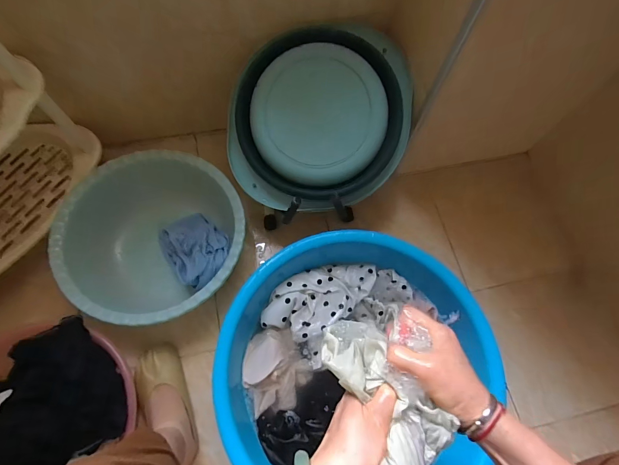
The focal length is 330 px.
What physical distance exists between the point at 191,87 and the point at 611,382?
46.00 inches

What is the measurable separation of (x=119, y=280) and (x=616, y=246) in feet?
3.725

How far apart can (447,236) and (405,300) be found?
0.247 metres

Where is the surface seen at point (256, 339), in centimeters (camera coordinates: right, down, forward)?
(-10.5, 21.2, 64.8)

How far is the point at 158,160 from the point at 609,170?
1023 mm

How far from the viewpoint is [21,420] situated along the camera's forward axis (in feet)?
1.620

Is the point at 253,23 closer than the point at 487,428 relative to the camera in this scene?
No

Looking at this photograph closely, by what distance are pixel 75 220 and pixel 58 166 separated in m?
0.178

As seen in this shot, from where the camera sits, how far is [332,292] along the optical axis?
68.7 cm

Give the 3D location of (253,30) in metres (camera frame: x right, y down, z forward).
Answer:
(-0.125, -0.449, 0.729)

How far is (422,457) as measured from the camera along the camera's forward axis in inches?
11.72

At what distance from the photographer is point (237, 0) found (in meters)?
0.685

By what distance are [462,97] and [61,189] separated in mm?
911

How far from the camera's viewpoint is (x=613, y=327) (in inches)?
29.96

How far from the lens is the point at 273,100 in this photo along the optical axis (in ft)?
2.129

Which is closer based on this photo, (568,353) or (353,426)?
(353,426)

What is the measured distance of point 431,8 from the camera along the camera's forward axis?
562mm

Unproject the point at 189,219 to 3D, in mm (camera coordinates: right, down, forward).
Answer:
(-297, -31, 809)

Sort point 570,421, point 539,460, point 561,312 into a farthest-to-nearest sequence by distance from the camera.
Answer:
point 561,312 → point 570,421 → point 539,460

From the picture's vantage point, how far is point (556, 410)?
27.58 inches

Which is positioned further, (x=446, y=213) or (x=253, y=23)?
(x=446, y=213)

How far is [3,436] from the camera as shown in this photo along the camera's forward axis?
0.482 meters

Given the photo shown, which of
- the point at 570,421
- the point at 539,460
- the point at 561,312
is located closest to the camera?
the point at 539,460
